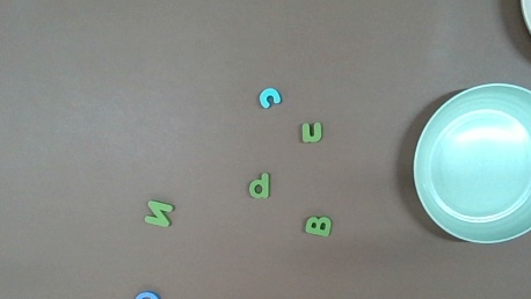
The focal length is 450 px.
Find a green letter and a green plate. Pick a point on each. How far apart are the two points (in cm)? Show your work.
Green letter: at (158, 206), depth ≈ 57.9 cm
Green plate: at (493, 157), depth ≈ 57.2 cm
Offset across the image ≈ 43.4 cm
Depth offset = 57.9 - 57.2 = 0.7 cm
Distance = √(offset across the image² + depth offset²) = √(43.4² + 0.7²) = 43.4 cm
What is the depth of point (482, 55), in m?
0.561
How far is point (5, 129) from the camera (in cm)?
56.5
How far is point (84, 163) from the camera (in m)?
0.572
